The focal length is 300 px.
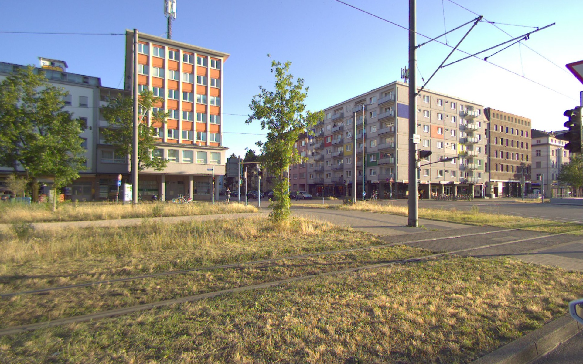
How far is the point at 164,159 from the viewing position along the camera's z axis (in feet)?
122

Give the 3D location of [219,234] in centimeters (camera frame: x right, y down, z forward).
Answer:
(-225, 149, 911)

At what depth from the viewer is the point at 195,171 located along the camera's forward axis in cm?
4549

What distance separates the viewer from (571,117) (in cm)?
746

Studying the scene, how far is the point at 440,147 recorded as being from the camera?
6169 centimetres

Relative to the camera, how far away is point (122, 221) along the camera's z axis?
12.2 m

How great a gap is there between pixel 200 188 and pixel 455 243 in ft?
162

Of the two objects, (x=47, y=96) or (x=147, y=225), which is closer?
(x=147, y=225)

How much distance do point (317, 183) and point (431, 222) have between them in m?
64.3

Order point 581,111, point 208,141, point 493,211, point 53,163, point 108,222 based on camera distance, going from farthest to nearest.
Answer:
point 208,141 > point 493,211 > point 53,163 > point 108,222 > point 581,111

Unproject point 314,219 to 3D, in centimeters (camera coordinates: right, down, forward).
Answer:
(87, 142, 1245)

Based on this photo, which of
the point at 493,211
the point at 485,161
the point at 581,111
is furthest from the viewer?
the point at 485,161

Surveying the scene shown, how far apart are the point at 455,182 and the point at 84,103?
246ft

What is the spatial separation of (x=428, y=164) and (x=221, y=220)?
56.9m

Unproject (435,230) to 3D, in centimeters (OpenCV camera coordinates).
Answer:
(496, 156, 1045)

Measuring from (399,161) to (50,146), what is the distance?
5176 cm

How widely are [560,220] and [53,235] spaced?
20.8m

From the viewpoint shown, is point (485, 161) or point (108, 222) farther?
point (485, 161)

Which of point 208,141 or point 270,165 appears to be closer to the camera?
point 270,165

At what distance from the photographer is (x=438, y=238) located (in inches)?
351

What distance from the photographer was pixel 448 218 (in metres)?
13.8

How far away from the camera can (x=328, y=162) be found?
72.5 meters

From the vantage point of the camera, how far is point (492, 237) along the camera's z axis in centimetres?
920
